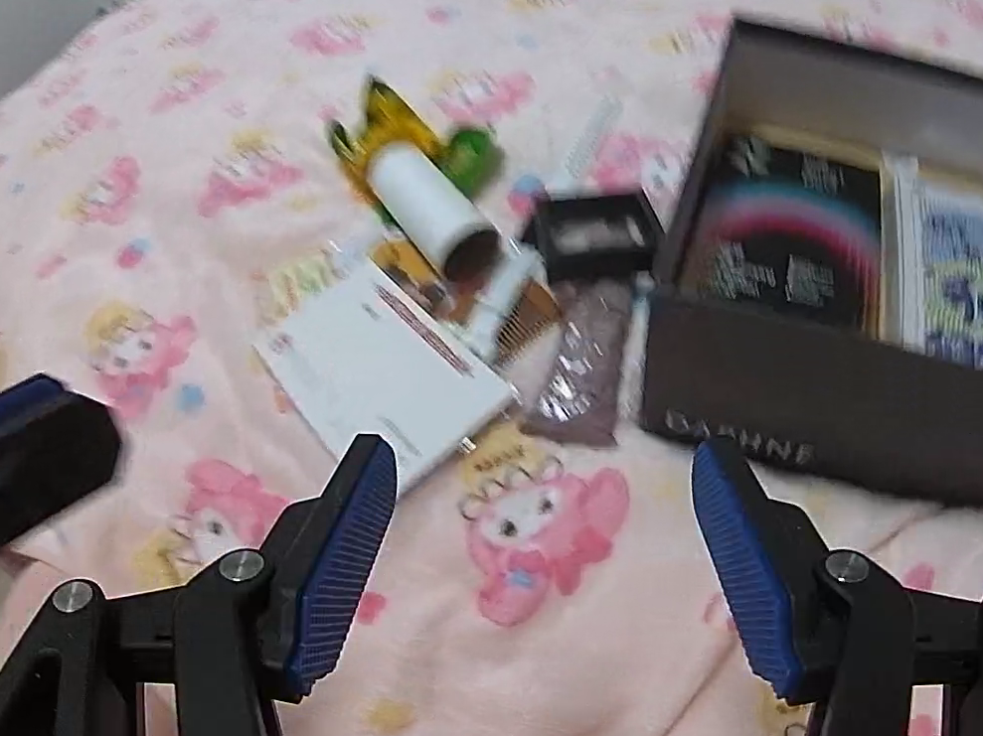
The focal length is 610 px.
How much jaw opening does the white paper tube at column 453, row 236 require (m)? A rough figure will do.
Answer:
0.04 metres.
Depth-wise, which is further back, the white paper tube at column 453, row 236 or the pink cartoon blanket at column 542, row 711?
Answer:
The white paper tube.
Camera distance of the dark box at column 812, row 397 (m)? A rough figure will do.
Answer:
0.22 metres.
